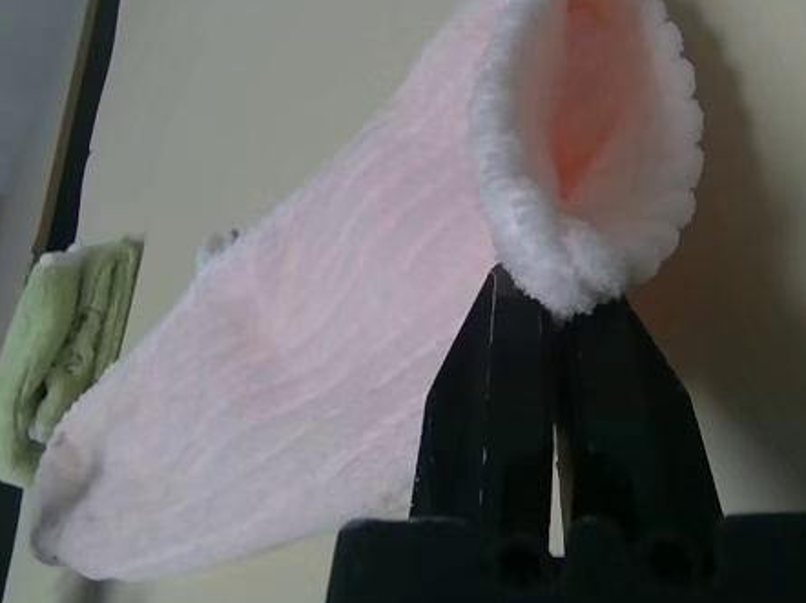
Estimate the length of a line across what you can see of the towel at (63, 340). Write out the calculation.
Physical size ≈ 15.9 cm
Endpoints: (16, 483), (95, 246)
Apparent size = √((95 - 16)² + (483 - 246)²) = 250 px
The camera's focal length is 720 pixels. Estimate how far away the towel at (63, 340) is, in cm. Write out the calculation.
Depth = focal length · physical size / apparent size = 720 · 15.9 / 250 = 45.8 cm
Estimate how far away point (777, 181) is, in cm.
12.2
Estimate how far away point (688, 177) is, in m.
0.127
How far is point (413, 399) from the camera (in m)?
0.173
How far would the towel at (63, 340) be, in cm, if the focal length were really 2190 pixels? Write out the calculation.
Depth = focal length · physical size / apparent size = 2190 · 15.9 / 250 = 139.3 cm
